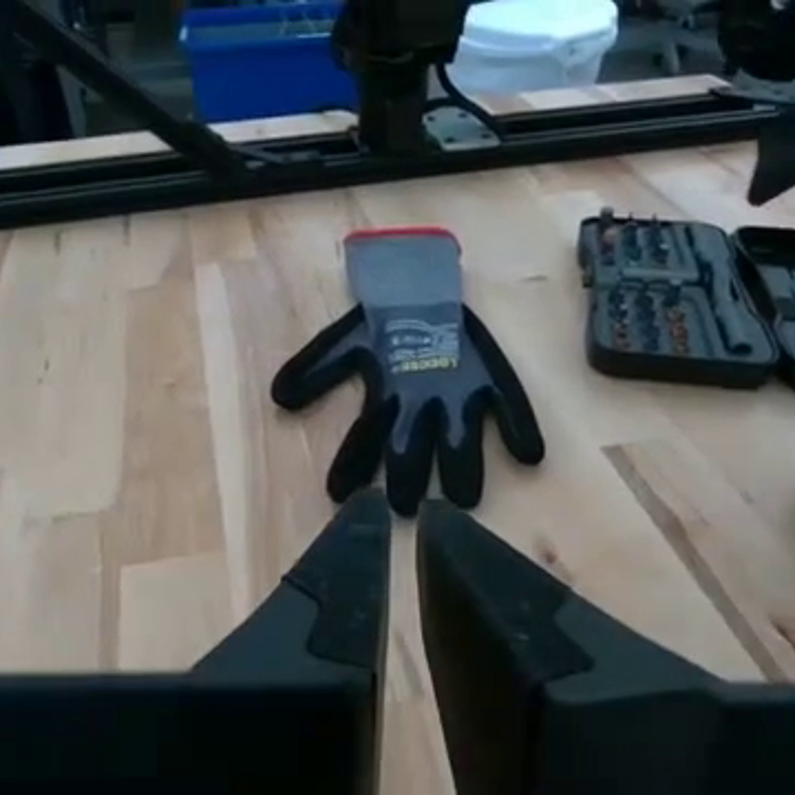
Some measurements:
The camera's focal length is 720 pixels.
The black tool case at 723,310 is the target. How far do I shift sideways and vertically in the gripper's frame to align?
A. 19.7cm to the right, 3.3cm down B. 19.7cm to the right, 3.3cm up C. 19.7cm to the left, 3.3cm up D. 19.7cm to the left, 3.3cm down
A
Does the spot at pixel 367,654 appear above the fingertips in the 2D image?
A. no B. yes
A
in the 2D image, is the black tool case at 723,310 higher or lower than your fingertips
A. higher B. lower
A
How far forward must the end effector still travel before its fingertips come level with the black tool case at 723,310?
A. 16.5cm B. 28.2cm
B
